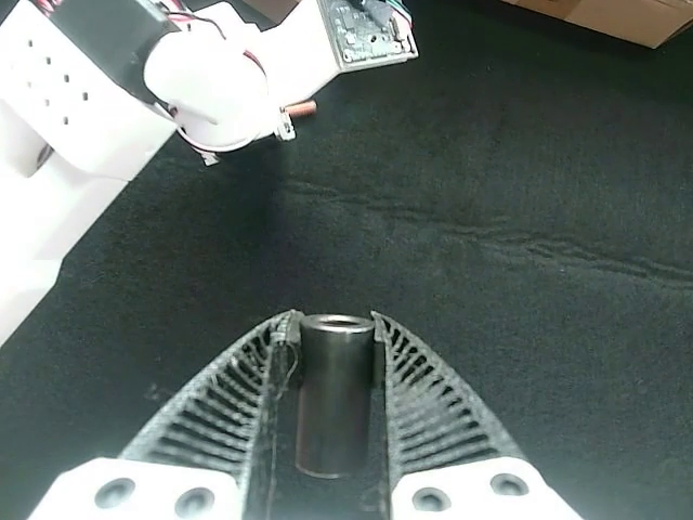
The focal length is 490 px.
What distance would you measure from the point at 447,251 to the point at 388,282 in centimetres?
4.9

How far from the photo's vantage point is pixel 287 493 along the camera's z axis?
0.969ft

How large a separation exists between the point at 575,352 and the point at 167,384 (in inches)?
10.61

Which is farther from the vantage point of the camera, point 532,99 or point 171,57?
point 532,99

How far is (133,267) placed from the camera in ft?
1.04

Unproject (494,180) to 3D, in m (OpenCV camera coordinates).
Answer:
(0.111, -0.054, 0.364)

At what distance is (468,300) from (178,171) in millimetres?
218

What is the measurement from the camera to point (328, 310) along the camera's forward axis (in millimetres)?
326

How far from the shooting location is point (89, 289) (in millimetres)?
311

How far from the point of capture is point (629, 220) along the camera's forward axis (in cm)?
36.9

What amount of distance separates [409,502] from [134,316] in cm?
27.5

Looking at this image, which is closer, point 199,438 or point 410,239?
point 199,438

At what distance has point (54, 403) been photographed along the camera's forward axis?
0.961ft

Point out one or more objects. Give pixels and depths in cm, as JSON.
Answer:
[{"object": "short dark cylindrical metal sleeve", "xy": [337, 395], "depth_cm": 12.5}]

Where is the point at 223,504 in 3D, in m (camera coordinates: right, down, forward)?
(-0.018, 0.037, 0.073)

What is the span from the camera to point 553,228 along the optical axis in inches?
14.18

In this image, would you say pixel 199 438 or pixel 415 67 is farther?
pixel 415 67

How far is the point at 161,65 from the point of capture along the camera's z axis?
0.605 feet
